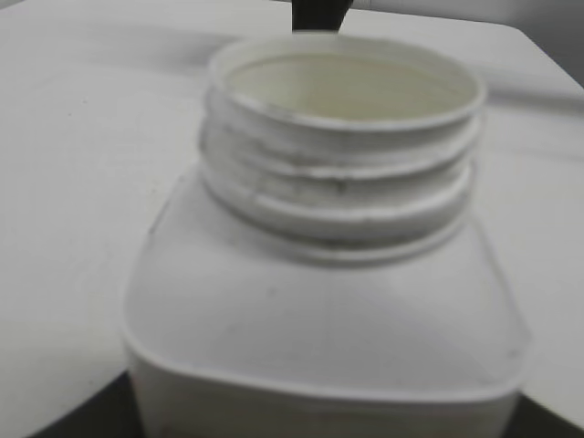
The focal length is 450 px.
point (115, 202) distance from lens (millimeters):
230
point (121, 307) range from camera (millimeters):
175
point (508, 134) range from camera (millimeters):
333
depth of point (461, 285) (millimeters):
201
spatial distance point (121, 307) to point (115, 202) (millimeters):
73
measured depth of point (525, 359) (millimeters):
173
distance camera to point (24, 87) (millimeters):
327
